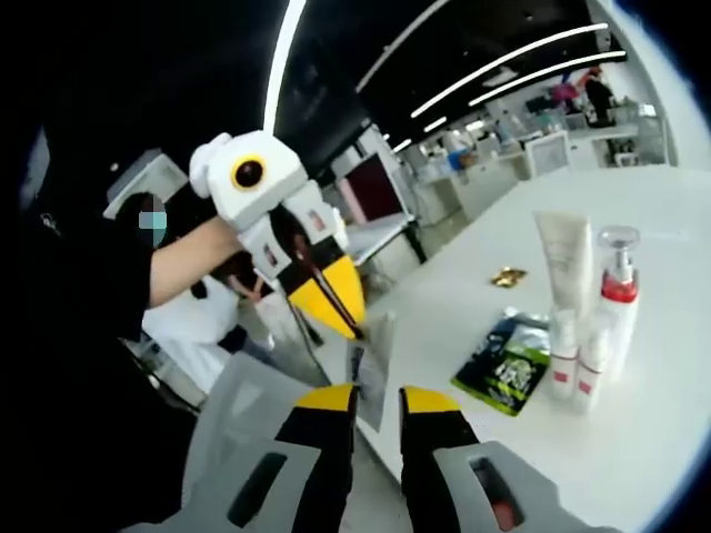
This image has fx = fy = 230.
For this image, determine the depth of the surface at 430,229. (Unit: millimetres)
3522
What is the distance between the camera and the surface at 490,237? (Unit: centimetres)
61.6
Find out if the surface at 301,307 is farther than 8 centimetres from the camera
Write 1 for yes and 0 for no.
1
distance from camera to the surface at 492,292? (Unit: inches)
15.9
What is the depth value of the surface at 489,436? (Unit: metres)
0.186
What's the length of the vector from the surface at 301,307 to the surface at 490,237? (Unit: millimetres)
631
